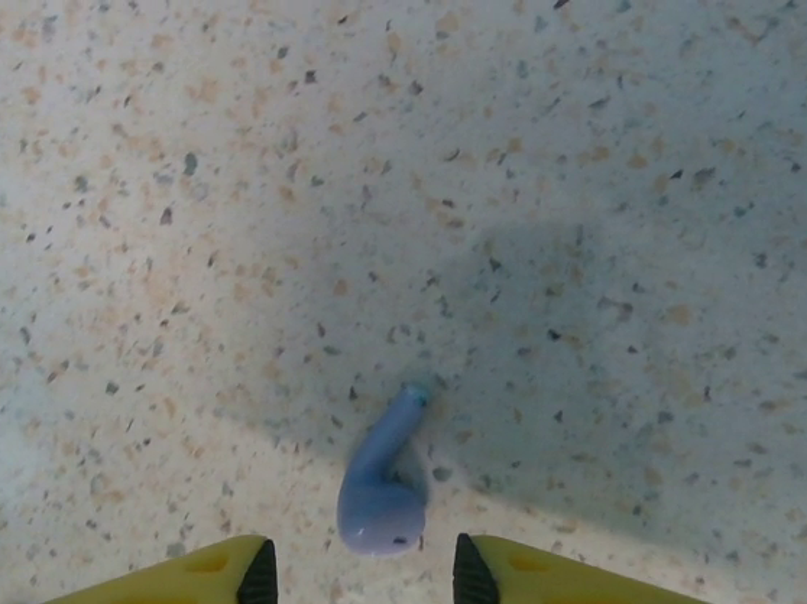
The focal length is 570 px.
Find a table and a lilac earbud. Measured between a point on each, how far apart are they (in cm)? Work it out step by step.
Table: pixel (109, 217), depth ≈ 12.2 cm
Lilac earbud: pixel (376, 492), depth ≈ 10.6 cm
Offset across the image ≈ 8.0 cm
Depth offset = 12.2 - 10.6 = 1.6 cm
Total distance = √(offset across the image² + depth offset²) = √(8.0² + 1.6²) = 8.2 cm
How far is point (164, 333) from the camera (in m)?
0.12
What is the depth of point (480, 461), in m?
0.11
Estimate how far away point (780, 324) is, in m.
0.09
